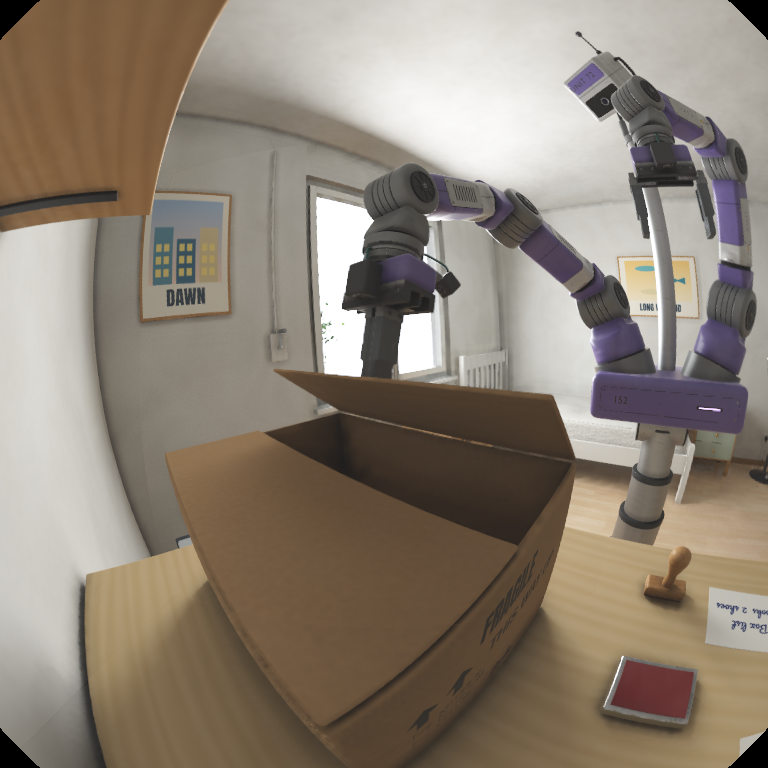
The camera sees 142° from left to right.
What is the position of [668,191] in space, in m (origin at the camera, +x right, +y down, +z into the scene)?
(2.537, -1.717, 1.540)

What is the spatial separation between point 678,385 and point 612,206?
2.928 m

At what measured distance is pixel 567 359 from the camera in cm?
280.6

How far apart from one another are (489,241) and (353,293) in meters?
3.399

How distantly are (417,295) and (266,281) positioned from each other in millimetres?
1402

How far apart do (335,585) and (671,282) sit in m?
0.864

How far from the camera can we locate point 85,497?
447 mm

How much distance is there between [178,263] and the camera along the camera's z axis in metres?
1.117

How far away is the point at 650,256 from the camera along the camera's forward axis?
6.417ft

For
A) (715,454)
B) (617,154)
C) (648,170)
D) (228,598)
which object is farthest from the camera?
(715,454)

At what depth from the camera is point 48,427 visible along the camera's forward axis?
1.064 ft

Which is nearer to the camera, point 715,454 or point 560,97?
point 560,97

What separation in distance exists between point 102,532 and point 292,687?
32.66 inches

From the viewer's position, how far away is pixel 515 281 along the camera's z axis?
10.081 feet

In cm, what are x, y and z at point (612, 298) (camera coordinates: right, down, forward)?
(50.2, -18.8, 53.6)

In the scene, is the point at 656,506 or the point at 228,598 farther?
the point at 656,506

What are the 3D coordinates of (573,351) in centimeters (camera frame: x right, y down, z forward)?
(192.6, -33.0, 274.6)

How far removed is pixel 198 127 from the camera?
1018mm

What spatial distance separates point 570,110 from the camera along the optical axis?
3.398 feet

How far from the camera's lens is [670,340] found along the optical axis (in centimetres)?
51.3

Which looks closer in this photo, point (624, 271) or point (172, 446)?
point (172, 446)

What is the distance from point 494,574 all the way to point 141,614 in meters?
0.448

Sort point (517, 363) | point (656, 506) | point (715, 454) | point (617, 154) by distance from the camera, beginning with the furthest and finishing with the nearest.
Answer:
1. point (517, 363)
2. point (715, 454)
3. point (617, 154)
4. point (656, 506)
